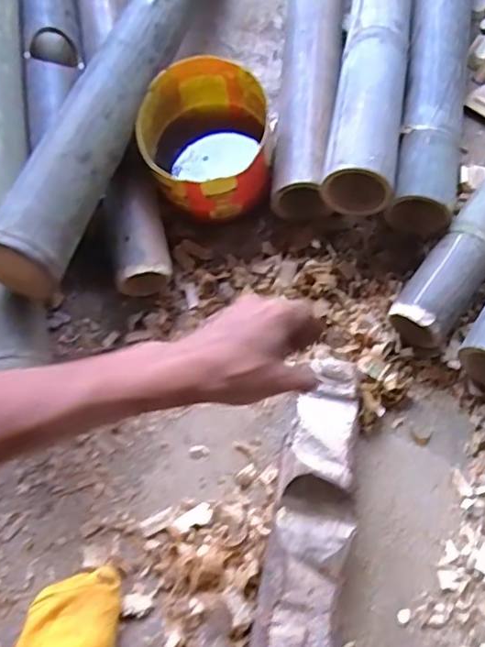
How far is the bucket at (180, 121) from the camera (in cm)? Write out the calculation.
Edges: (203, 55), (203, 221)
Real size: about 18.8 cm
Apparent size = 221 - 55 = 166 px
Focal length: about 550 px
Depth = focal length * real size / apparent size = 550 * 18.8 / 166 = 62.3 cm
